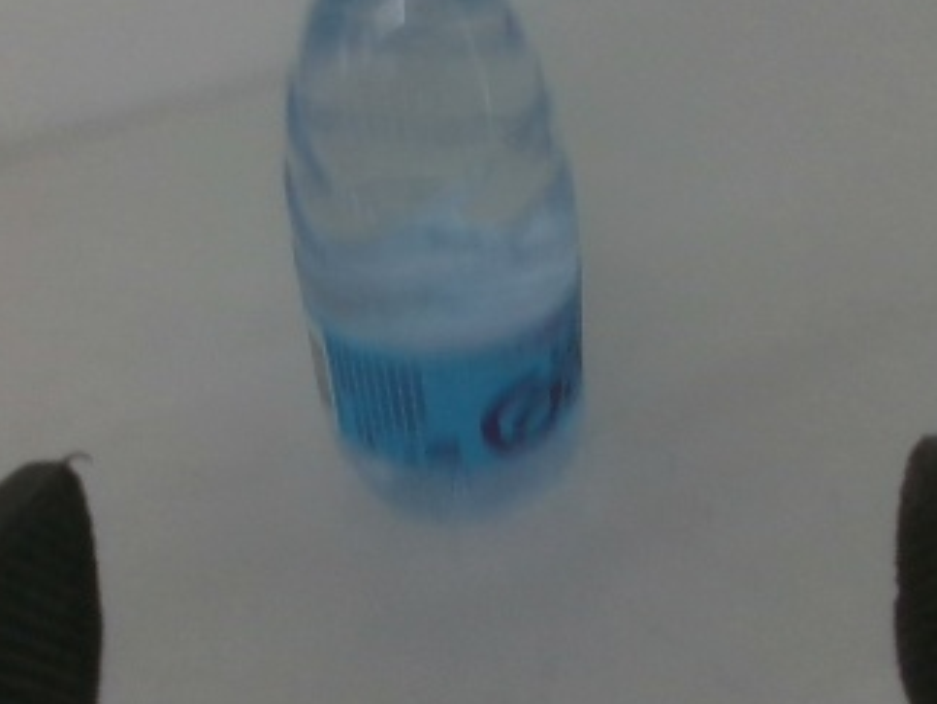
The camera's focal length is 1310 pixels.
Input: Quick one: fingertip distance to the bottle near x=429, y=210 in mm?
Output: 155 millimeters.
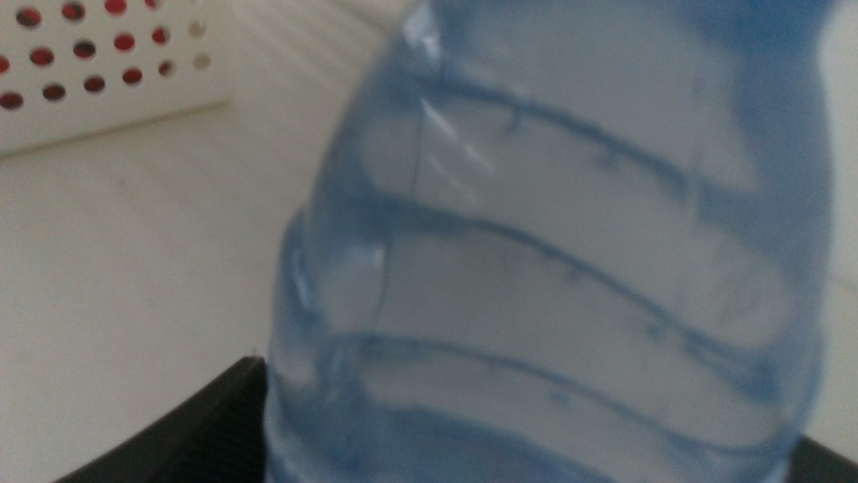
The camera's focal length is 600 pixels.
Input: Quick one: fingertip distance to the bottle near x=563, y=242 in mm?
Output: 138 millimeters.
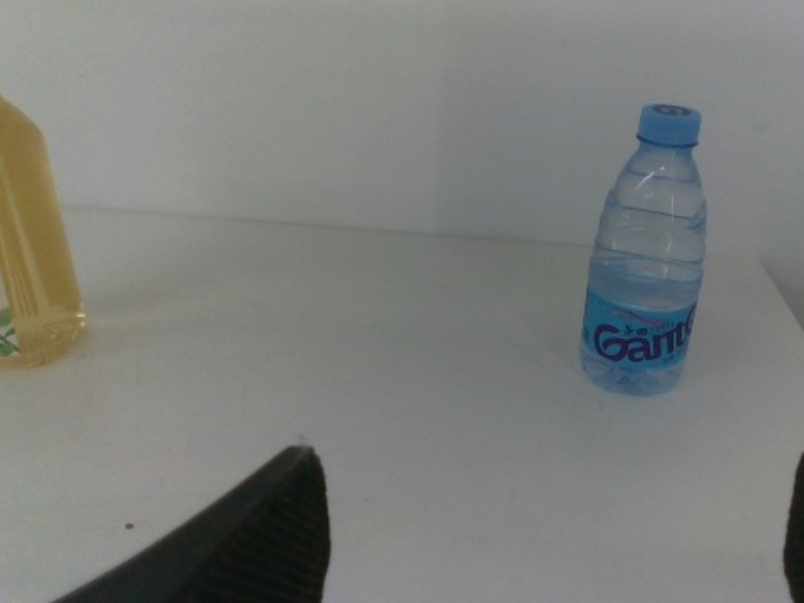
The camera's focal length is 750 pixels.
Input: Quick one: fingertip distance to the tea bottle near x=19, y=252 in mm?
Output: 390 millimeters.
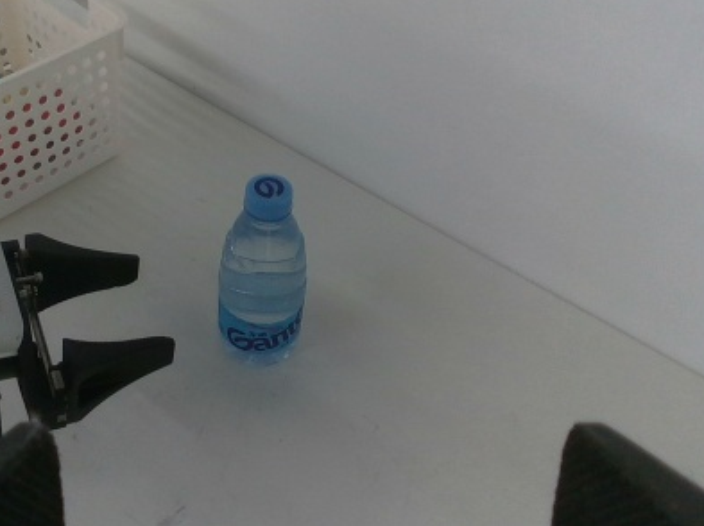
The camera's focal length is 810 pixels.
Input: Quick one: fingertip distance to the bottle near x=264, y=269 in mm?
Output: 432 millimeters.
